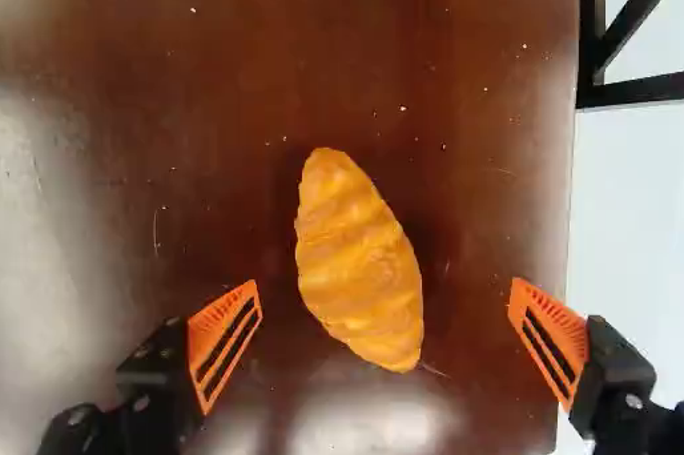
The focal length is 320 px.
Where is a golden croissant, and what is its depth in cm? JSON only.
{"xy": [358, 266], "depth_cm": 16.0}
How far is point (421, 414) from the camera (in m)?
0.235
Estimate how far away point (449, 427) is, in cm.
24.1
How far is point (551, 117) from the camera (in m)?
0.192
